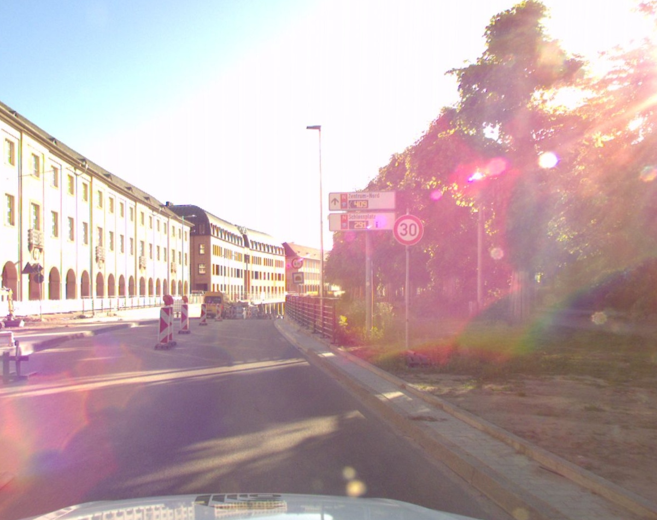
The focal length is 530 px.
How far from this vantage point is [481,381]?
28.4 feet

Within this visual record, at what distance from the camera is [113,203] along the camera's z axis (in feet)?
179

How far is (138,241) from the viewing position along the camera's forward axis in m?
61.9

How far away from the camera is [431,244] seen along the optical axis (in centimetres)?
2824

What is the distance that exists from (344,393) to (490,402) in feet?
7.49

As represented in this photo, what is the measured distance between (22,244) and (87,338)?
847 inches

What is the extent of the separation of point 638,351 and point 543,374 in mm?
4305

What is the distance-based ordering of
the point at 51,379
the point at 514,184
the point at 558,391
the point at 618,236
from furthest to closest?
the point at 514,184
the point at 618,236
the point at 51,379
the point at 558,391

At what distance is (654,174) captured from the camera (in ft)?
42.9

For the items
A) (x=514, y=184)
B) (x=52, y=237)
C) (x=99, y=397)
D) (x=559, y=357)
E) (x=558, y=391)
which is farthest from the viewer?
(x=52, y=237)

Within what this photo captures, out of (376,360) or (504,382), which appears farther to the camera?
(376,360)

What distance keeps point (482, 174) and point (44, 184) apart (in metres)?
31.4

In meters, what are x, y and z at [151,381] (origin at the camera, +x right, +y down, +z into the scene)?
(-3.14, 2.12, 8.85)

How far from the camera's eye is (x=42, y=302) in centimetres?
3599

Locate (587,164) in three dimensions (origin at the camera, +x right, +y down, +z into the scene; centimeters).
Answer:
(544, -200, 1296)

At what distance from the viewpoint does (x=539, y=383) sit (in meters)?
8.66

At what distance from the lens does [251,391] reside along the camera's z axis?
823cm

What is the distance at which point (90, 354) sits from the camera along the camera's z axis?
12483 millimetres

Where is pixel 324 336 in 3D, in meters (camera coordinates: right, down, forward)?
(-0.24, 2.37, 16.63)

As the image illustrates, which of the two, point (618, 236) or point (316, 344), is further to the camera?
point (316, 344)

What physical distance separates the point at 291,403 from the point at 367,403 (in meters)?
1.06

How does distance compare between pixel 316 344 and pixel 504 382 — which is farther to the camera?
pixel 316 344

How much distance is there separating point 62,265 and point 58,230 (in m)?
2.89
